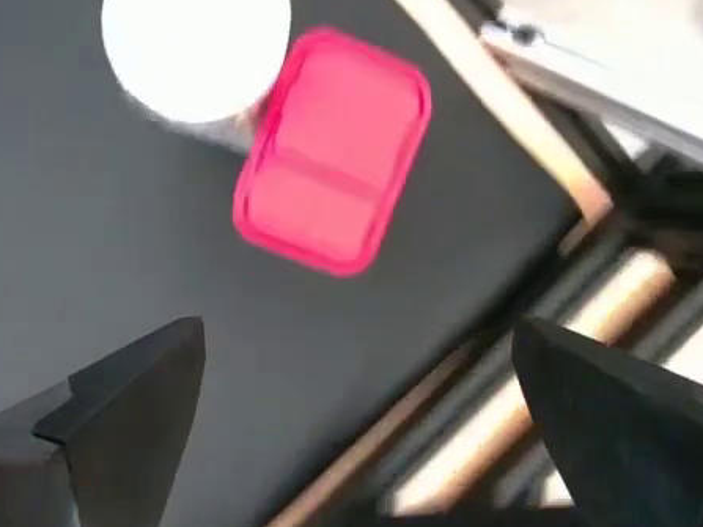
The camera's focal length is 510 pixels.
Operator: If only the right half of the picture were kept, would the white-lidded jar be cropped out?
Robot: yes
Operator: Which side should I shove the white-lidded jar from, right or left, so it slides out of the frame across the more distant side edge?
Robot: left
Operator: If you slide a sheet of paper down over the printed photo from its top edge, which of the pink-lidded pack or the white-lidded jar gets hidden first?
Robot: the white-lidded jar
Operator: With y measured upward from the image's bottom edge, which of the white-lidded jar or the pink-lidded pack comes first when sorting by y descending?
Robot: the white-lidded jar
